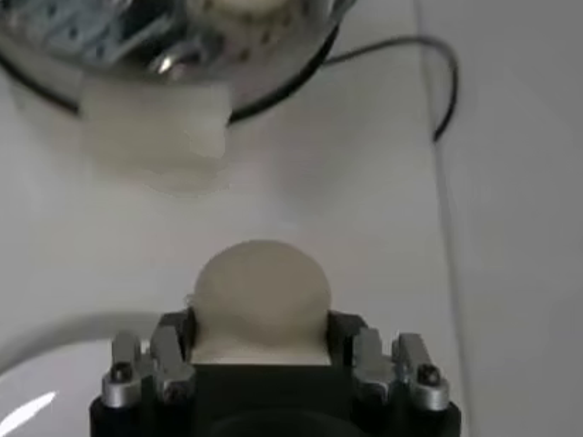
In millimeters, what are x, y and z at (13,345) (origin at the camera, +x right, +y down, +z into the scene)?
(-248, 114, 388)

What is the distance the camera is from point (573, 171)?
1.198 ft

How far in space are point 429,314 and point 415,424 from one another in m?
0.384

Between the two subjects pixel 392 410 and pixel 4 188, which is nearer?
pixel 392 410

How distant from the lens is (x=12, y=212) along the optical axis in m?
0.418

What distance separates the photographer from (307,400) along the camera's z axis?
15.2cm

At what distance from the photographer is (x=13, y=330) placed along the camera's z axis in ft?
1.284

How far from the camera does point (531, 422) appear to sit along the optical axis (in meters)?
0.378

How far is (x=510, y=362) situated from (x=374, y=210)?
0.199 meters

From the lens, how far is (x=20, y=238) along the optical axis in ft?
1.358

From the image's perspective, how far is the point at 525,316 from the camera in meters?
0.394

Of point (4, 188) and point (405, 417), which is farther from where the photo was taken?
point (4, 188)

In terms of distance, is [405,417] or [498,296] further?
[498,296]

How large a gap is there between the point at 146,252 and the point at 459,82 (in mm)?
365

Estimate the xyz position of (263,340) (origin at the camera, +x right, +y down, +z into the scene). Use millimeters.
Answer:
(-14, 57, 219)

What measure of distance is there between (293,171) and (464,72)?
200 mm

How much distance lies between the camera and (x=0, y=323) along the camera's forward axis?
0.389 m

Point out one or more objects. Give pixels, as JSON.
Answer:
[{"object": "held bun", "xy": [258, 296]}]
